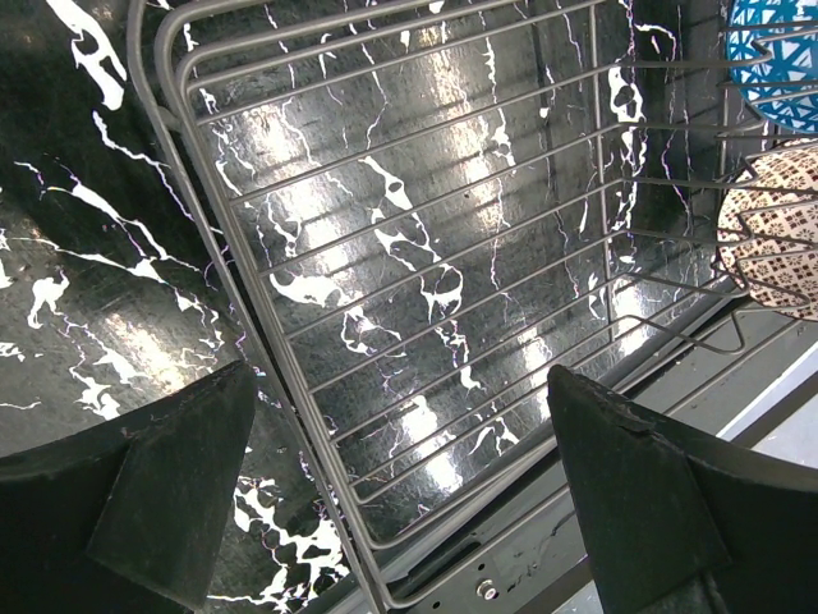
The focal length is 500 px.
do i go right to grab the blue patterned bowl seen at (x=794, y=63)?
=> Yes
I'd like the distance from the camera to the beige patterned bowl seen at (x=780, y=262). Reply in plain English.
=> Measured from the camera, the beige patterned bowl seen at (x=780, y=262) is 34.3 centimetres away.
Quick one: depth of the blue patterned bowl seen at (x=794, y=63)? Reply in plain English.
=> Looking through the camera, the blue patterned bowl seen at (x=794, y=63) is about 26.7 centimetres away.
left or right of the gripper, the beige patterned bowl seen at (x=780, y=262)? Reply in plain English.
=> The side of the gripper that the beige patterned bowl seen at (x=780, y=262) is on is the right.
